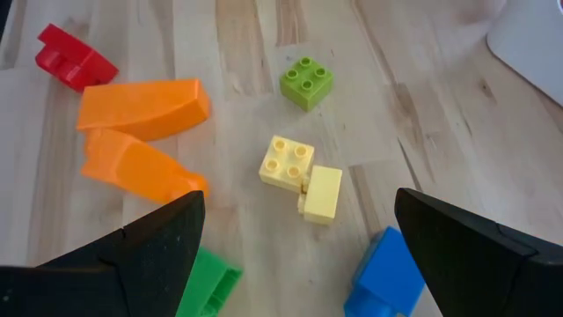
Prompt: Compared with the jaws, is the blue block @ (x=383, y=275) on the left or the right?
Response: right

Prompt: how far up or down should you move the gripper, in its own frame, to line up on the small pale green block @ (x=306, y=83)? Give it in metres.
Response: up by 0.031 metres

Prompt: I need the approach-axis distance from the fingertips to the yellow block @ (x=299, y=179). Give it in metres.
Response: 0.084 metres

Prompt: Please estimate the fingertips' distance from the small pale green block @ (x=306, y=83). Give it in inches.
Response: 5.5 inches

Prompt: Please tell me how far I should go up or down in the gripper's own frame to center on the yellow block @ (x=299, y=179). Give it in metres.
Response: down by 0.028 metres

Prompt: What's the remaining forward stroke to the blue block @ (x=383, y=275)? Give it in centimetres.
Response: 3.1 centimetres

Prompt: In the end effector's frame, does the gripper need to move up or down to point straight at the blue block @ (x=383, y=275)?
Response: down

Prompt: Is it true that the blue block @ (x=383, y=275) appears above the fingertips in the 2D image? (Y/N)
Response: N

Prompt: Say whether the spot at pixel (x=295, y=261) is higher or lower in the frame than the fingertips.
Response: lower

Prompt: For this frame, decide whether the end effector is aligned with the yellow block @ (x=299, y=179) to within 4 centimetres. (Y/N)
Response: Y

